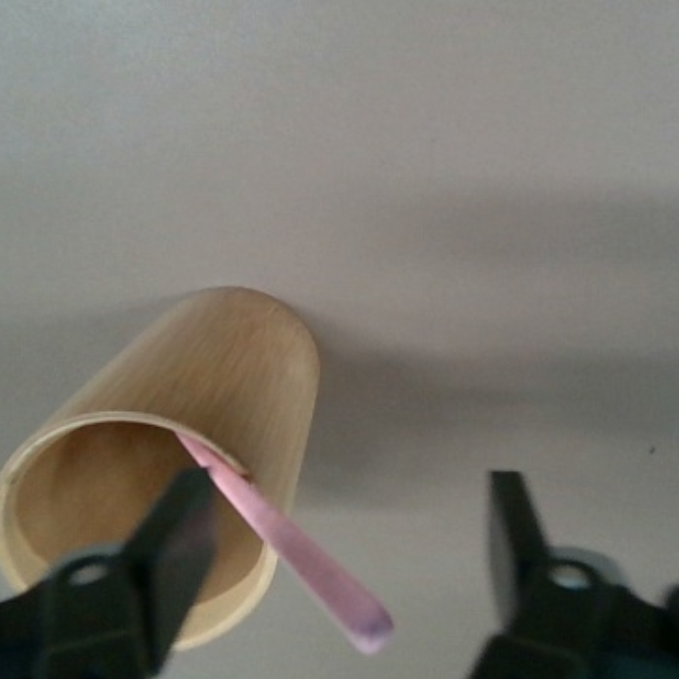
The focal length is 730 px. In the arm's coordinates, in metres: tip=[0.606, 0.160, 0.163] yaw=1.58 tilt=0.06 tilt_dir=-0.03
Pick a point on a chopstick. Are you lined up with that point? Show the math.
Chopstick: at (296, 558)
Going straight down, the gripper lands at: (375, 313)
Error right in the picture ≈ -0.013 m
Error up in the picture ≈ -0.009 m
Picture right, in the arm's axes = (cos(yaw), sin(yaw)) = (cos(1.58), sin(1.58)) = (-0.009, 1.000)
Picture up, in the arm's axes = (-sin(yaw), cos(yaw)) = (-1.000, -0.009)
Move = error right × picture right + error up × picture up = -0.013 × (-0.009, 1.000) + (-0.009) × (-1.000, -0.009) = (0.009, -0.013) m
Goal = tip + move = (0.606, 0.160) + (0.009, -0.013) = (0.615, 0.147) m
Distance to move = √(0.009² + (-0.013)²) = 0.016 m
Lined up (within 0.02 m)? 0.016 < 0.02, so yes
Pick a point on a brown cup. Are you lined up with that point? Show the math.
Brown cup: at (173, 423)
Going straight down, the gripper lands at: (375, 313)
Error right in the picture ≈ -0.053 m
Error up in the picture ≈ 0.003 m
Picture right, in the arm's axes = (cos(yaw), sin(yaw)) = (cos(1.58), sin(1.58)) = (-0.009, 1.000)
Picture up, in the arm's axes = (-sin(yaw), cos(yaw)) = (-1.000, -0.009)
Move = error right × picture right + error up × picture up = -0.053 × (-0.009, 1.000) + 0.003 × (-1.000, -0.009) = (-0.003, -0.053) m
Goal = tip + move = (0.606, 0.160) + (-0.003, -0.053) = (0.603, 0.107) m
Distance to move = √((-0.003)² + (-0.053)²) = 0.053 m
Lined up (within 0.02 m)? 0.053 ≥ 0.02, so no
